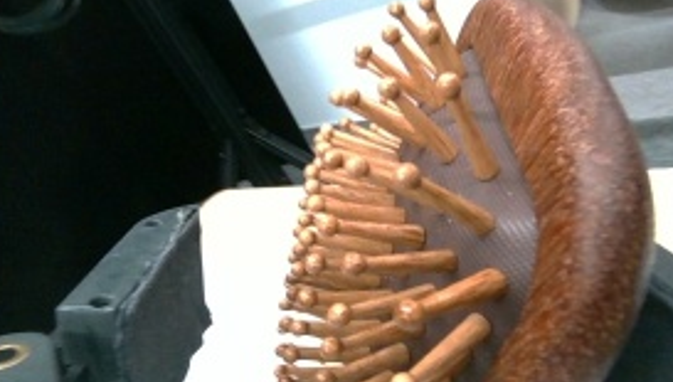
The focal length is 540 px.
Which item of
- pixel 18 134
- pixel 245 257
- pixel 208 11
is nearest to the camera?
pixel 245 257

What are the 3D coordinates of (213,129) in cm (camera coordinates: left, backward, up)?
(35.1, -152.6, 17.5)

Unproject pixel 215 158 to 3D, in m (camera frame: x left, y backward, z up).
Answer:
(0.368, -1.631, 0.097)

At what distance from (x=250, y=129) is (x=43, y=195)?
1.832 feet

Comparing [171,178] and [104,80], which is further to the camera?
[171,178]

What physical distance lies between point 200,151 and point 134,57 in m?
0.322

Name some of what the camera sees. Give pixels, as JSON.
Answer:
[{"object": "wooden hairbrush", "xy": [531, 245]}]

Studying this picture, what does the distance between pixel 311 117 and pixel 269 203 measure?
127.3 cm

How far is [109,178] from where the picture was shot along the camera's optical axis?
4.564ft

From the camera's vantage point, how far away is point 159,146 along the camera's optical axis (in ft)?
4.886

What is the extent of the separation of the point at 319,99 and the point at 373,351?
5.429ft

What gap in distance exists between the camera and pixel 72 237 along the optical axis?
1.318 m

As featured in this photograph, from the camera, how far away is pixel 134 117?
1.431 m

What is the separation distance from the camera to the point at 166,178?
1.515m

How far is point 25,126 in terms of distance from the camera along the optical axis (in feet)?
4.046

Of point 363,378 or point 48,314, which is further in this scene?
point 48,314

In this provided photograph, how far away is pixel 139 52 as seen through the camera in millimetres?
1429

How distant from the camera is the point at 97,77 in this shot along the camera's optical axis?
1.355 meters
